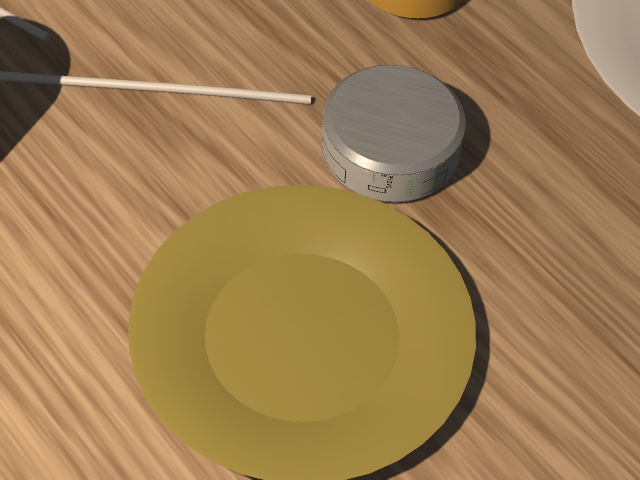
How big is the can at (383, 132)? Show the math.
True size ~ 8.3 cm
Opposite edges: (322, 129), (462, 137)
Size in the image = sqrt((462 - 322)**2 + (137 - 129)**2) = 140 px
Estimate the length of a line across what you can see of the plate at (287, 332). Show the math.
True size ~ 18.7 cm
Opposite edges: (129, 332), (475, 332)
Size in the image = 475 - 129 = 346 px
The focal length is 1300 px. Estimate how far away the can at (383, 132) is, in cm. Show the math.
Depth = focal length * true size / size in the image = 1300 * 8.3 / 140 = 77.1 cm
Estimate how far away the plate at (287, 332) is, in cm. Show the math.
Depth = focal length * true size / size in the image = 1300 * 18.7 / 346 = 70.3 cm
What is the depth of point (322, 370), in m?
0.705
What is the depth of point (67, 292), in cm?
73.3
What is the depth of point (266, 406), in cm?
69.2
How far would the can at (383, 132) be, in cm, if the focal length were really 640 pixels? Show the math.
Depth = focal length * true size / size in the image = 640 * 8.3 / 140 = 37.9 cm
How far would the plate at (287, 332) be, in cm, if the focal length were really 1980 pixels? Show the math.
Depth = focal length * true size / size in the image = 1980 * 18.7 / 346 = 107.0 cm
